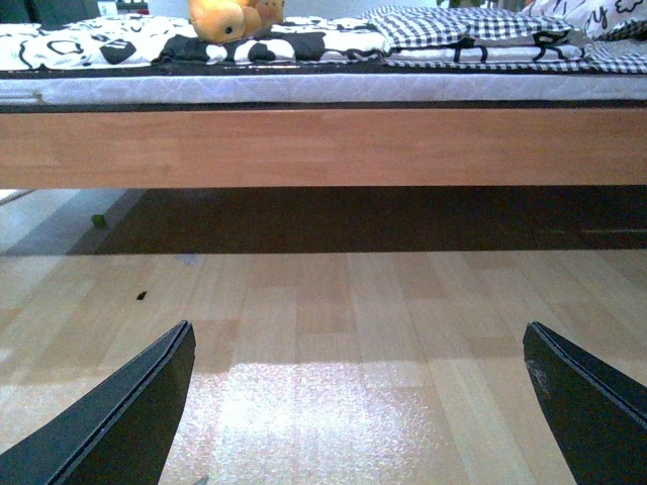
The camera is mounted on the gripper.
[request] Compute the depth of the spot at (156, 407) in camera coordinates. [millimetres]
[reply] About 81mm from the camera.
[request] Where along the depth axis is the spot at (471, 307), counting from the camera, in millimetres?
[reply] Looks like 955mm.
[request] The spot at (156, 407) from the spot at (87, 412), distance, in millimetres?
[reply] ~14mm
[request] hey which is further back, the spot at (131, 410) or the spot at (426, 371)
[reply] The spot at (426, 371), by depth.
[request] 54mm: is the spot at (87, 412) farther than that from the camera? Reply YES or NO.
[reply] YES
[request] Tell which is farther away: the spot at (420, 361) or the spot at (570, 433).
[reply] It's the spot at (420, 361).
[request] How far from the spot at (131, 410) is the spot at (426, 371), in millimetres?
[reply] 786mm
